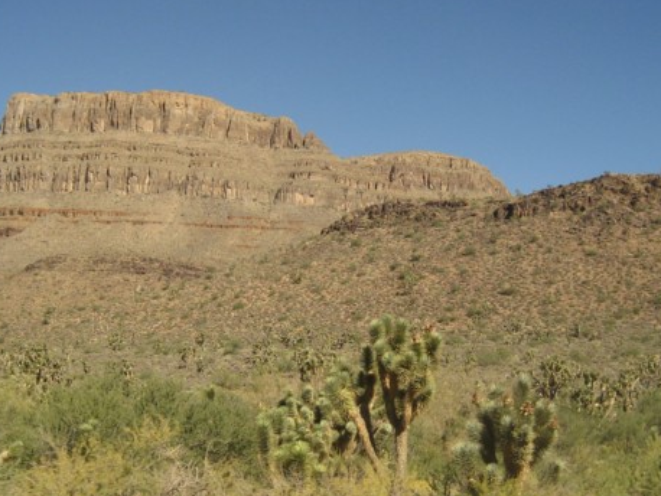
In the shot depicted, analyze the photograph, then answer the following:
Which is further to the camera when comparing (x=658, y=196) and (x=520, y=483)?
(x=658, y=196)

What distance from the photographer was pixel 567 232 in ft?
149

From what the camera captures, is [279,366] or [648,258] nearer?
[279,366]

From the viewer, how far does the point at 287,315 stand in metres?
42.8

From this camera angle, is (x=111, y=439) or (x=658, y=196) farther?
(x=658, y=196)

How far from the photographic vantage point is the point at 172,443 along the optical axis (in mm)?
13151

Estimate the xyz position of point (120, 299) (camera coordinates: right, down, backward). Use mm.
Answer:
(-13141, 3211, -53589)

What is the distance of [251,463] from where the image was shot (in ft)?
45.6

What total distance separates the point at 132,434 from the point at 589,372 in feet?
53.4

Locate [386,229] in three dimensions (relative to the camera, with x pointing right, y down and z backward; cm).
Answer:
(340, -107, -5412)

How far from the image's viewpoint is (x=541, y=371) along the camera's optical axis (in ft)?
89.3

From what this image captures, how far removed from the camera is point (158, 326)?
4495cm

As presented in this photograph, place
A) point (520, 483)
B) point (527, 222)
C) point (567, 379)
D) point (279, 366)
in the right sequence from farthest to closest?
point (527, 222) → point (279, 366) → point (567, 379) → point (520, 483)

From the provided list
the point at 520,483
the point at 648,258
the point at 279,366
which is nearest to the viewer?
the point at 520,483

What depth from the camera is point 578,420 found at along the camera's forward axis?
18345mm

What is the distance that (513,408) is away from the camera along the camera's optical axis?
12223 millimetres

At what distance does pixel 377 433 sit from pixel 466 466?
3.43m

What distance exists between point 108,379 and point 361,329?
2227 centimetres

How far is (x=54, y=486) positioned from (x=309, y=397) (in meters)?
6.90

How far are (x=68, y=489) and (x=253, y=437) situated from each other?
5727mm

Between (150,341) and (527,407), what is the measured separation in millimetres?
31654

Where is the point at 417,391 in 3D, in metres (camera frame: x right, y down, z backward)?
(1.34, 2.22, -13.36)

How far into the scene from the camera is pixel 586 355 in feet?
102
